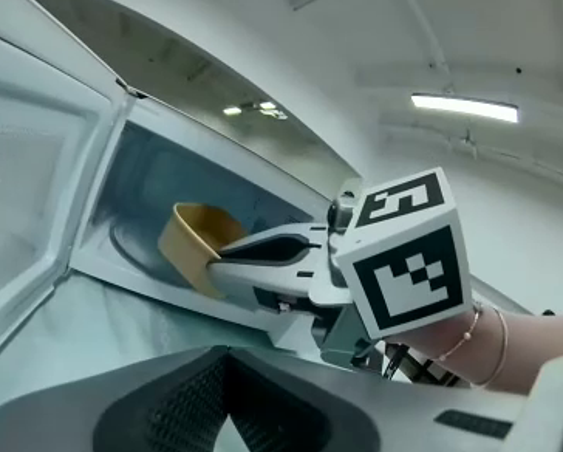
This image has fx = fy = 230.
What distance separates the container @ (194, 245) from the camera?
Looks like 20.6 cm.
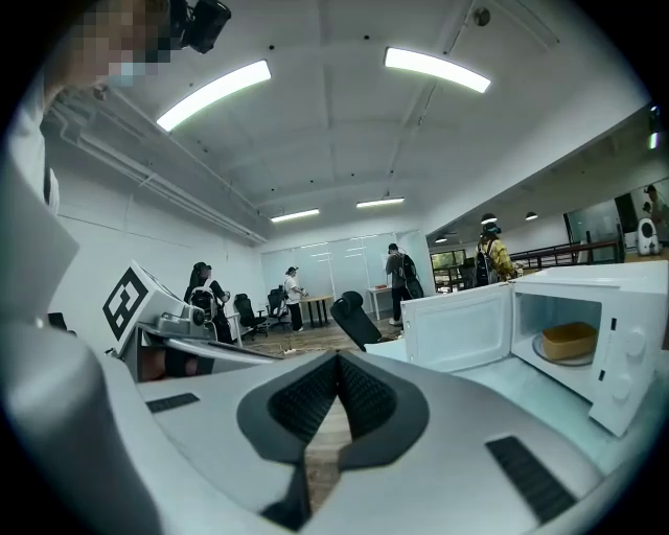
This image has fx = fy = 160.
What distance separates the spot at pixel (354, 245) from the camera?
Looks like 473.8 cm.
